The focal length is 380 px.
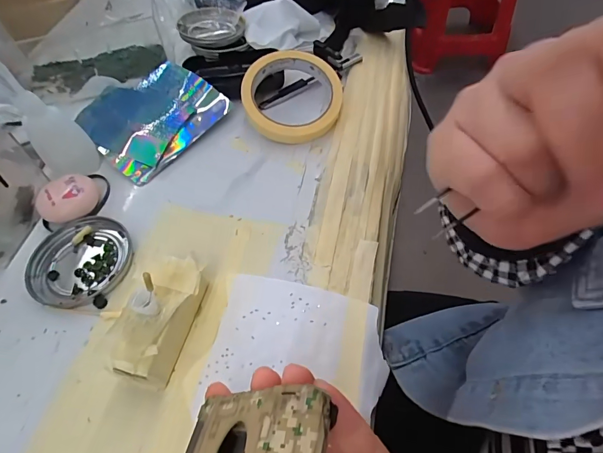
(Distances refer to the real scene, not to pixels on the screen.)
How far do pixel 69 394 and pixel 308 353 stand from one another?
16.0cm

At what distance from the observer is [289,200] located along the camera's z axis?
32.7 centimetres

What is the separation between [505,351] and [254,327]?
0.564 feet

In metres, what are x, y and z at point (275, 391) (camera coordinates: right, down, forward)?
(-0.010, 0.065, 0.150)

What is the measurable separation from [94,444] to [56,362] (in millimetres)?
67

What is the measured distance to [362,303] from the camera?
268 millimetres

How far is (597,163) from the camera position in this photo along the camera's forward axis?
0.109m

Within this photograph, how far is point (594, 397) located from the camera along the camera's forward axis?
17.7cm

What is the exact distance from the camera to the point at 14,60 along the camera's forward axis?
45.5 centimetres

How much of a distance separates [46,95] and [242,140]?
0.253 meters

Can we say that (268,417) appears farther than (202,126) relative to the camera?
No

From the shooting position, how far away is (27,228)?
32.5 centimetres

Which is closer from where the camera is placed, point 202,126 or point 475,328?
point 202,126

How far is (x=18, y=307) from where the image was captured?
0.932ft

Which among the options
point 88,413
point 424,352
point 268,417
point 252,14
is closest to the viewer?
point 268,417

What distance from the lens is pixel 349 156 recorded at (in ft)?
1.133

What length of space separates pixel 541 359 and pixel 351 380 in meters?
0.111

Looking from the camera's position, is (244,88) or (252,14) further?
(252,14)

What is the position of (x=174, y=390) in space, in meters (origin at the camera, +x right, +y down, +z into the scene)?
(-0.084, 0.108, 0.248)

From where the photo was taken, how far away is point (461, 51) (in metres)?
1.586

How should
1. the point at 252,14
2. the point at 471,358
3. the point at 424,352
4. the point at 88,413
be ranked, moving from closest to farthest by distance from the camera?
the point at 88,413, the point at 471,358, the point at 424,352, the point at 252,14

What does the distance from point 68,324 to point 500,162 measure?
29.6 cm

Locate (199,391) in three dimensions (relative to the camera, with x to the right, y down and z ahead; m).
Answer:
(-0.066, 0.107, 0.244)
